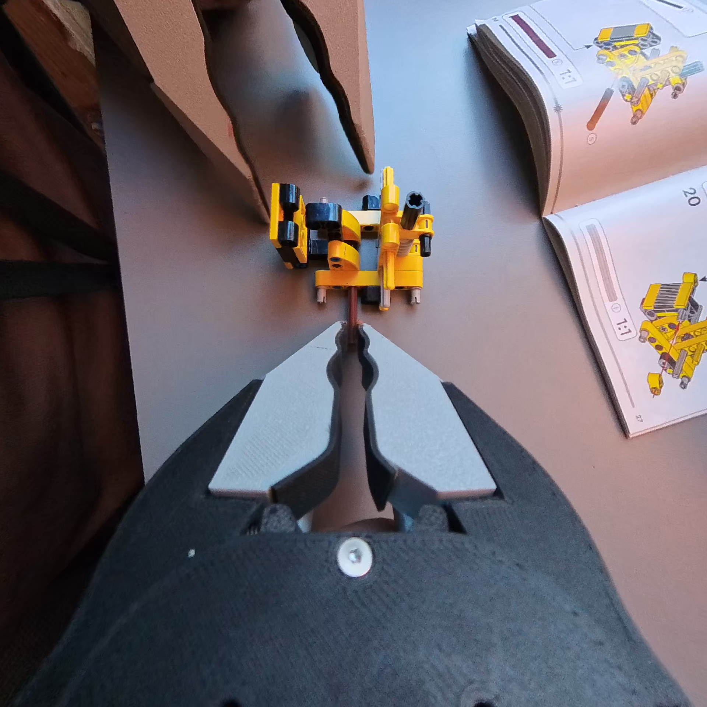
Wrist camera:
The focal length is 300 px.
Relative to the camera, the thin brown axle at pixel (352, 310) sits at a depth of 15.1 cm.
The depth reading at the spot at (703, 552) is 14.2 cm.
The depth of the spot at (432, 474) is 6.7 cm.
